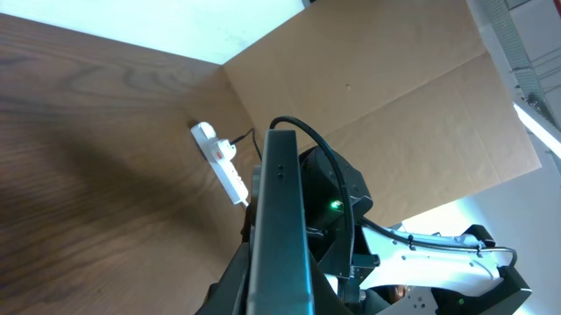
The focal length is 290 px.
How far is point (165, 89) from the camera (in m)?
0.640
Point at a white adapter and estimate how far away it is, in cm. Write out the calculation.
Position in the image: (219, 151)
Endpoints: (202, 123), (247, 195)
Size in the image = √((247 - 202)² + (195 - 123)²) = 85 px
Actual size ≈ 20.1 cm
Depth = focal length · actual size / size in the image = 290 · 20.1 / 85 = 68.6 cm
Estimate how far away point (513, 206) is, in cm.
297.2
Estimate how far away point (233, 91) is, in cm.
104.0
